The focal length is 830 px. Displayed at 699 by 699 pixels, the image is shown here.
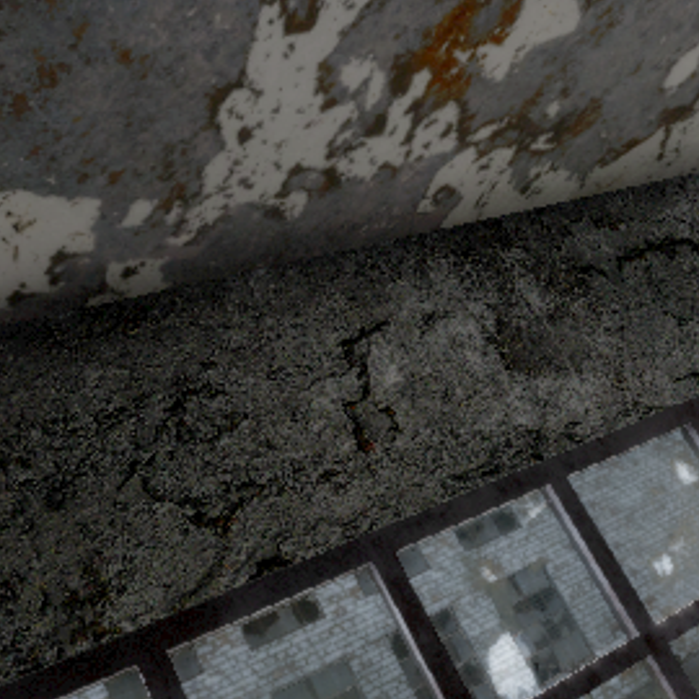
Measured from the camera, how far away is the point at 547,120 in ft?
17.7

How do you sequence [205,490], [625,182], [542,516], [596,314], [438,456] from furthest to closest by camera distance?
1. [542,516]
2. [625,182]
3. [596,314]
4. [438,456]
5. [205,490]

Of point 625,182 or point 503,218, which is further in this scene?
point 625,182

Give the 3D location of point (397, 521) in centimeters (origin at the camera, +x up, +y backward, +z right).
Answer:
(-100, -462, 28)

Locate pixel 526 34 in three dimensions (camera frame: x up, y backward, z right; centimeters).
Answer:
(164, -461, 96)

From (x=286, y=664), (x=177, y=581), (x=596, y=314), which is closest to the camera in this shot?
(x=177, y=581)

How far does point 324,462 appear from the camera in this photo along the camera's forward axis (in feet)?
15.3

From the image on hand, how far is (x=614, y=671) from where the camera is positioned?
175 inches

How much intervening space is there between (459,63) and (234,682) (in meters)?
25.2

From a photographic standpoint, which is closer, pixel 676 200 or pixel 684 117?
pixel 684 117

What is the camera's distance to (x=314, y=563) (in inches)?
172

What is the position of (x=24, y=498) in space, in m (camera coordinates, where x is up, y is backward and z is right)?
(-0.75, -4.13, -1.58)

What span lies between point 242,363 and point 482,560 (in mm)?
27775

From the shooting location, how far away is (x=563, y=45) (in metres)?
4.82

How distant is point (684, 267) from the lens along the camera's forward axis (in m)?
6.42

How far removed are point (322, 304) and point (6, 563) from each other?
7.72 feet

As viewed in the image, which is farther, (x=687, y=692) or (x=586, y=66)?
(x=586, y=66)

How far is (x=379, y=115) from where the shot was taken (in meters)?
4.60

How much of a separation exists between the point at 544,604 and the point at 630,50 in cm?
3231

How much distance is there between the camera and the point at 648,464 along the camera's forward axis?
35476 millimetres

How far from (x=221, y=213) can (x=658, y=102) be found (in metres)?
3.20

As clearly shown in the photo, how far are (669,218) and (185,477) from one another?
4485 mm

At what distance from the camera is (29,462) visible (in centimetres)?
425
